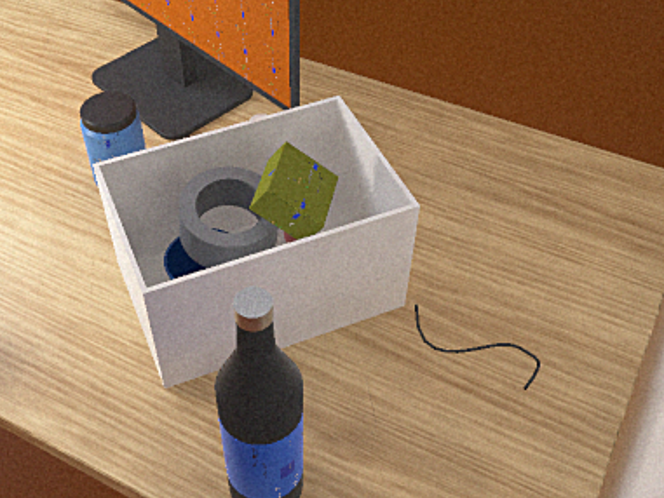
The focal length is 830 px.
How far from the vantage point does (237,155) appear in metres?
0.985

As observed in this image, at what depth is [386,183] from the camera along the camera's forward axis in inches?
36.56

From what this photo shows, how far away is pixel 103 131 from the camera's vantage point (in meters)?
1.029

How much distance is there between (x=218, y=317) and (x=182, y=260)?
12.6 cm

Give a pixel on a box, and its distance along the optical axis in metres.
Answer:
(295, 192), 0.879 metres

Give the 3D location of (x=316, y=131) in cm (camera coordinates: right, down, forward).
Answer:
(-2.0, -14.3, 101.3)

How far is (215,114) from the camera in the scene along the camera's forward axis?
1.217 meters

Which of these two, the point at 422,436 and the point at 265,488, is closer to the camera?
the point at 265,488

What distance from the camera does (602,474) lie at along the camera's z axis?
86.6 cm

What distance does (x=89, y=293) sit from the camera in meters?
1.001

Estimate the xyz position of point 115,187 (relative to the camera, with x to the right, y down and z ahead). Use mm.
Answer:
(-247, -71, 937)

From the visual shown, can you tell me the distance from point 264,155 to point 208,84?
313 millimetres

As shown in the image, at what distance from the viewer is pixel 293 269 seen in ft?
2.824

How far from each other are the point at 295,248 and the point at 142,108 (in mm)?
501

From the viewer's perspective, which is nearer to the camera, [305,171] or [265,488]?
[265,488]

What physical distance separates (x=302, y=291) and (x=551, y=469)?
1.032 ft

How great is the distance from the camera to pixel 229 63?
110.9 centimetres
